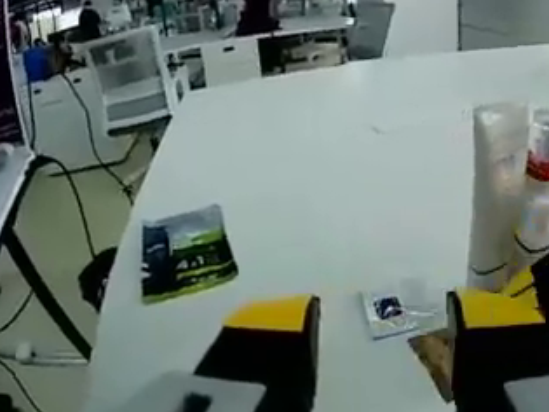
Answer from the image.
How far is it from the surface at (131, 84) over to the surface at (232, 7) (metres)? 1.56 metres
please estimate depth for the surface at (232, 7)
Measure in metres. 2.96 metres
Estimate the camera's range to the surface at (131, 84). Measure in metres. 1.92 metres
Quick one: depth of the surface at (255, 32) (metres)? 2.39 metres
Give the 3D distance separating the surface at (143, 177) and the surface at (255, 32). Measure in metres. 1.27 metres
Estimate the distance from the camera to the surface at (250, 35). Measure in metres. 2.30 metres
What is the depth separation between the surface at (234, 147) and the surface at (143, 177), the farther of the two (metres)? 1.76 metres
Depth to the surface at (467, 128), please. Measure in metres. 0.60 metres
